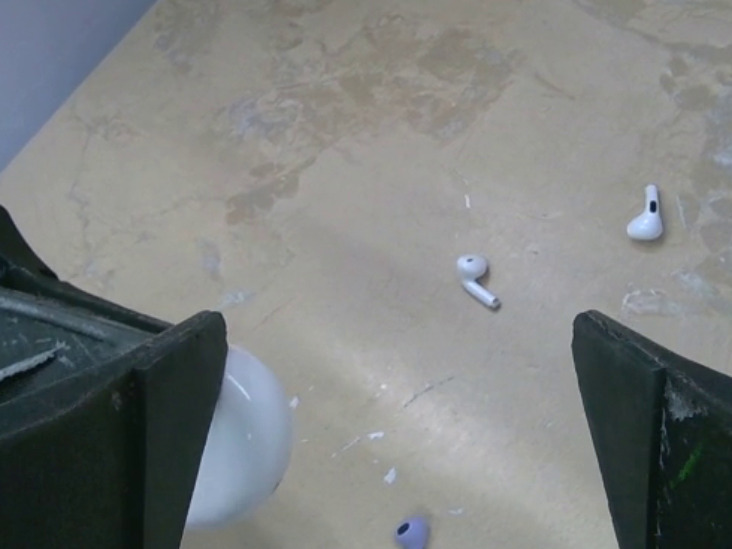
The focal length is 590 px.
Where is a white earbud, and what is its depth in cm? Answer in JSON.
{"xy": [471, 265], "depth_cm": 31.4}
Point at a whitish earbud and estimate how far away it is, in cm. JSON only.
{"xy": [414, 530], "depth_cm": 26.4}
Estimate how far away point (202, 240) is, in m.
0.408
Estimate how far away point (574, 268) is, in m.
0.304
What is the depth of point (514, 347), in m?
0.297
